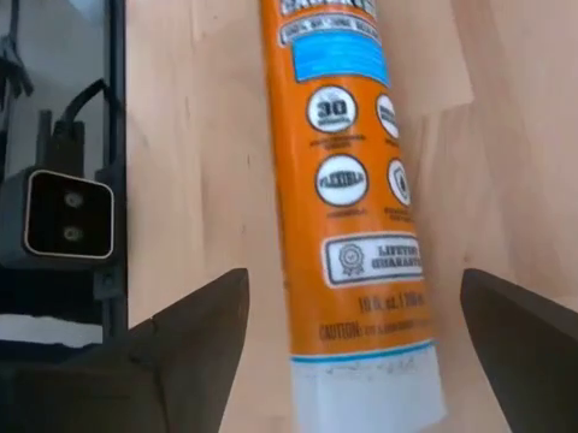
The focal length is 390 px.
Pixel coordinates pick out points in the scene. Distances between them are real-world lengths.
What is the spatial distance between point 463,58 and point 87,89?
23.6 centimetres

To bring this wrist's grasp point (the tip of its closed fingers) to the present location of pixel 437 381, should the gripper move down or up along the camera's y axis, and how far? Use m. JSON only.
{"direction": "down", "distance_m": 0.032}

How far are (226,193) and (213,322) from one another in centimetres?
12.8

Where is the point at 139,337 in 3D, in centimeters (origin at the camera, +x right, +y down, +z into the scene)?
(-2.5, 2.0, 6.8)

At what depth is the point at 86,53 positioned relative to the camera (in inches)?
11.12

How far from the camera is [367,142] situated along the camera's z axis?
12.4 cm

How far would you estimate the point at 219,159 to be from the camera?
0.21m

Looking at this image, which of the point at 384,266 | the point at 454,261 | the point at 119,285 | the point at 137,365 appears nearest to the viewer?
the point at 137,365

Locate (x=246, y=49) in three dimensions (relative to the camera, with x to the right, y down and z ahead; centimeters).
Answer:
(-2.2, -8.9, 21.0)

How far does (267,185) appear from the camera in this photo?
0.19 m

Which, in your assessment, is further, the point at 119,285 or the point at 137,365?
the point at 119,285

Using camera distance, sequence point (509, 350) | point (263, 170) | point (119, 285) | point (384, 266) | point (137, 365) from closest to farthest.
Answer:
point (137, 365)
point (509, 350)
point (384, 266)
point (263, 170)
point (119, 285)

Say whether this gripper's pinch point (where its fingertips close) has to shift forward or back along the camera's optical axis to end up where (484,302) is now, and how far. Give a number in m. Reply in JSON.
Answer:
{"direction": "back", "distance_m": 0.019}

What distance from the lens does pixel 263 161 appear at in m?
0.19

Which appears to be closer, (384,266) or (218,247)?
(384,266)

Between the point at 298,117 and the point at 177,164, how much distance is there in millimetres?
113

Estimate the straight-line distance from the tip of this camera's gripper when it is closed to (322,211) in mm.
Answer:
26

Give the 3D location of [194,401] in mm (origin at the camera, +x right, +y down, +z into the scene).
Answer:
(-17, 34, 72)

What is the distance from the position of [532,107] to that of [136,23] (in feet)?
0.79

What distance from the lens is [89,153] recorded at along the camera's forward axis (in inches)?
9.40

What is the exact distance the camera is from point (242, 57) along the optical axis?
8.29 inches

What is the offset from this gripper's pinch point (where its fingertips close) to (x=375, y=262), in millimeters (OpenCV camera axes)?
(6, -5, 6)

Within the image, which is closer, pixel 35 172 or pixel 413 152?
pixel 413 152

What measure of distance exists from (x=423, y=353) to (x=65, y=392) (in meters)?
0.10

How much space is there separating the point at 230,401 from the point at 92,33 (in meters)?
0.26

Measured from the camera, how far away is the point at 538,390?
0.232 ft

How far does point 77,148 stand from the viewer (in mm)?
232
